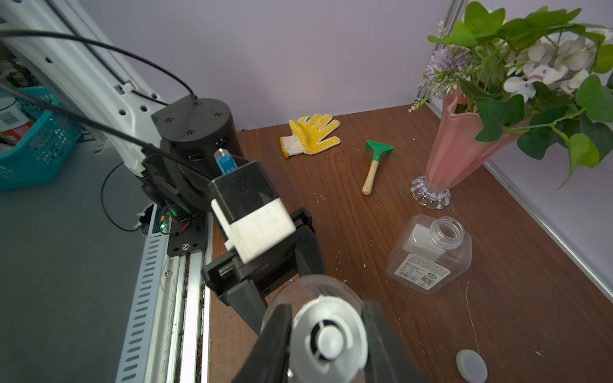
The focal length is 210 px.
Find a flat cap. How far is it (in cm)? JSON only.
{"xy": [471, 364], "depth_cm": 33.4}
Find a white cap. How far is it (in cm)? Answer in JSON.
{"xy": [326, 334], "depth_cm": 7.2}
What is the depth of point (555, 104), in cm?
26.2
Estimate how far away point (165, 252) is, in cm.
42.6
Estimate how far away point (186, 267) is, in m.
0.417
